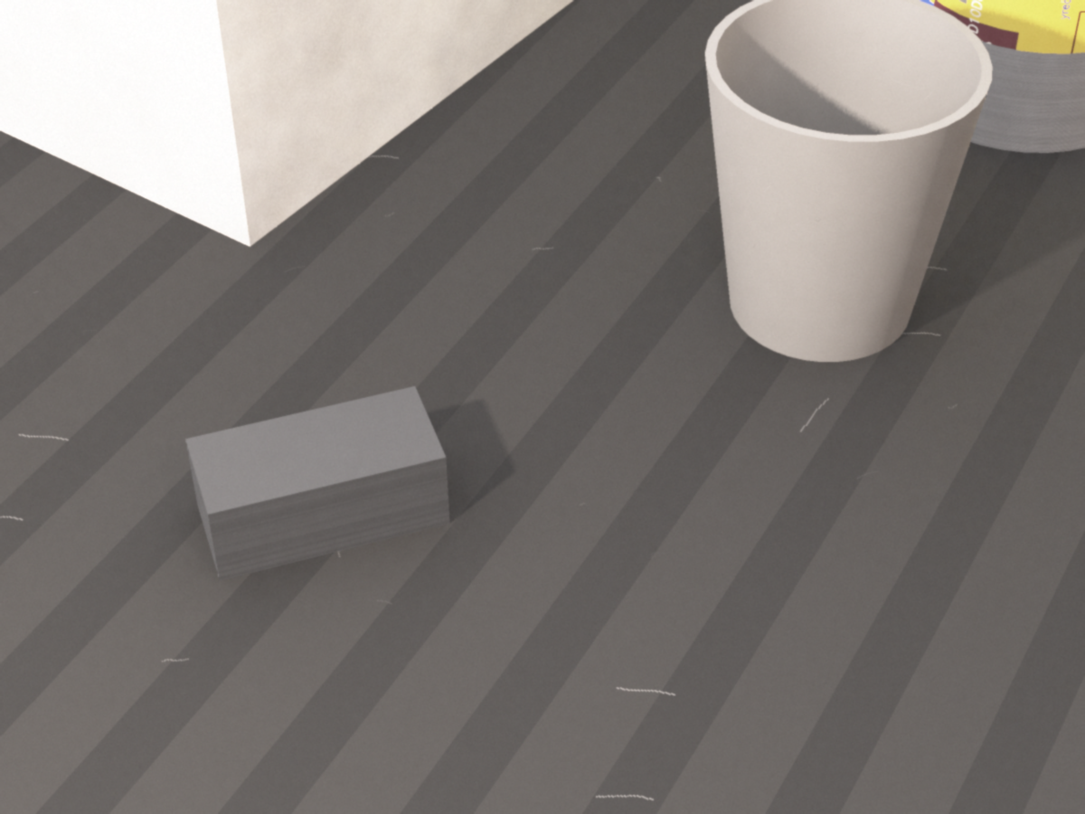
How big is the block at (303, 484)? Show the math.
Actual size ≈ 6.7 cm
Edge pixels: (199, 510), (442, 450)
Size in pixels = √((442 − 199)² + (510 − 450)²) = 250 px
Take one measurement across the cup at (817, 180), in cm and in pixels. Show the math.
Actual size ≈ 6.8 cm
Edge pixels: (718, 180), (956, 180)
Size in pixels = 956 − 718 = 238 px
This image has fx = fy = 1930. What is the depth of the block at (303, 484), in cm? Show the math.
Distance from the camera = focal length × actual size ÷ size in pixels = 1930 × 6.7 ÷ 250 = 51.7 cm
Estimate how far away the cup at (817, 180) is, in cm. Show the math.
Distance from the camera = focal length × actual size ÷ size in pixels = 1930 × 6.8 ÷ 238 = 55.1 cm
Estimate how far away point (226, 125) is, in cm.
60.5
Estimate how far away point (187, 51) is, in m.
0.595
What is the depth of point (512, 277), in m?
0.622
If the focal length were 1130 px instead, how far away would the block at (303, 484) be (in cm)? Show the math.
Distance from the camera = focal length × actual size ÷ size in pixels = 1130 × 6.7 ÷ 250 = 30.3 cm
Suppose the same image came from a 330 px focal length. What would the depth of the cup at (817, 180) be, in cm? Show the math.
Distance from the camera = focal length × actual size ÷ size in pixels = 330 × 6.8 ÷ 238 = 9.4 cm
